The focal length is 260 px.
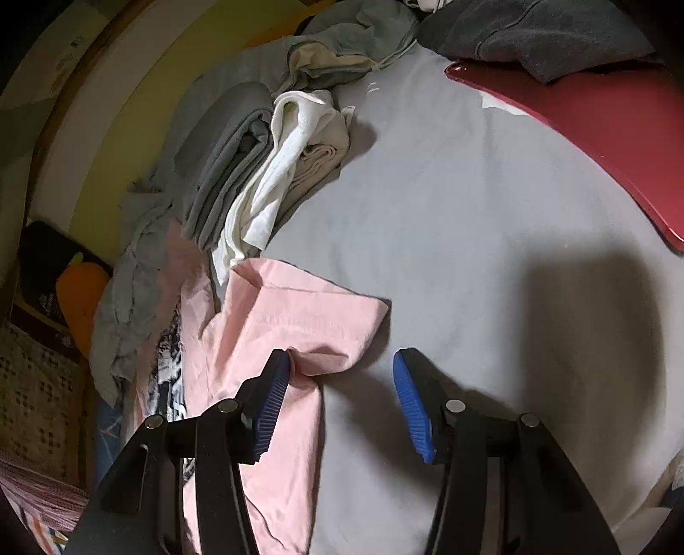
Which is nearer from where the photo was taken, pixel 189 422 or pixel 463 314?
pixel 189 422

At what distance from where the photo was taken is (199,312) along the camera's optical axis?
10.87 inches

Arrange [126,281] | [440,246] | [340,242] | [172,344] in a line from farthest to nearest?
1. [126,281]
2. [172,344]
3. [340,242]
4. [440,246]

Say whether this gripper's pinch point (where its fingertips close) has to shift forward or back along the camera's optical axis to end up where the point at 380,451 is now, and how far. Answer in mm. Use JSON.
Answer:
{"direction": "back", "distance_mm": 29}

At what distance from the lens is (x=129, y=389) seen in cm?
57.9

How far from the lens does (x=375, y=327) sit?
12.2cm

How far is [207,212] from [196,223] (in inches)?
0.74

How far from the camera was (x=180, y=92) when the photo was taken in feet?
2.098

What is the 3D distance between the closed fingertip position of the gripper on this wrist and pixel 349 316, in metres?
0.023

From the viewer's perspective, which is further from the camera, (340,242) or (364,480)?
(340,242)

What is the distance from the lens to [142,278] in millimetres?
555

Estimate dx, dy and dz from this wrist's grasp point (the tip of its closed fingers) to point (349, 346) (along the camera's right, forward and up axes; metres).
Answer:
(0.003, -0.003, 0.008)

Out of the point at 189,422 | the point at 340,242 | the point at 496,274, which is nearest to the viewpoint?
the point at 189,422

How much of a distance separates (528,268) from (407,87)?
0.655 ft

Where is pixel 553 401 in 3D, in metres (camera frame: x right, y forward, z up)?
(0.073, 0.062, -0.038)

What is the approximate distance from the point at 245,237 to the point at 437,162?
0.172 metres

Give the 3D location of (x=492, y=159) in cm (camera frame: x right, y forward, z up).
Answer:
(7.7, 10.6, 6.5)

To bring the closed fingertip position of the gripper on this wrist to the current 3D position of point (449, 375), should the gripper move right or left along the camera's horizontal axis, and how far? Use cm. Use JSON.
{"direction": "right", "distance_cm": 4.1}

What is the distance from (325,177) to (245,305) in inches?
5.09

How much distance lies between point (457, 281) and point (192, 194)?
0.780 ft

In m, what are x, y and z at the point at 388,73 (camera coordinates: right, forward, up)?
(0.055, 0.220, 0.243)

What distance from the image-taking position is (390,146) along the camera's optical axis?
16.5cm

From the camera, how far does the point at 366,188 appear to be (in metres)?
0.166

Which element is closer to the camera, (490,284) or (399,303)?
(490,284)

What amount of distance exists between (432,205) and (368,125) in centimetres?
12.5

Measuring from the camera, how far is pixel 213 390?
195mm

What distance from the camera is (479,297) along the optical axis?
3.71 inches
